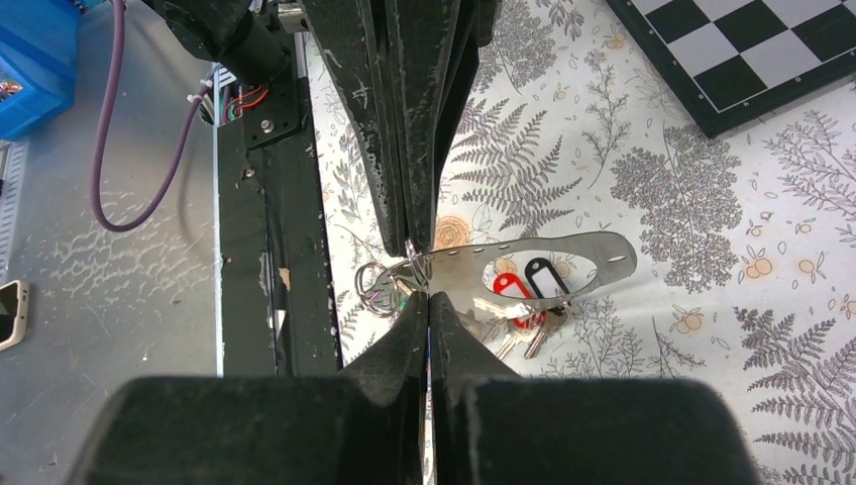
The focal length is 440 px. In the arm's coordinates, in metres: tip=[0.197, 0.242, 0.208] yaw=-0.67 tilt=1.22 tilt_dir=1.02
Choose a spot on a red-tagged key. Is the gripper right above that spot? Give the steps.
Red-tagged key: pixel (509, 287)
Going straight down, the gripper lands at: (517, 352)
Offset right in the picture ~ -0.003 m
Offset up in the picture ~ 0.050 m
Picture right, in the arm's axes = (cos(yaw), sin(yaw)) = (cos(-0.67), sin(-0.67)) = (0.784, -0.621)
Picture up, in the arm's axes = (-sin(yaw), cos(yaw)) = (0.621, 0.784)
Move = offset right * picture right + offset up * picture up = -0.003 * (0.784, -0.621) + 0.050 * (0.621, 0.784) = (0.029, 0.041) m
Target = tip + move = (0.197, 0.242) + (0.029, 0.041) = (0.226, 0.283) m
Length of the move = sqrt(0.029**2 + 0.041**2) = 0.050 m
Lined up (within 0.02 m)? 0.050 >= 0.02, so no
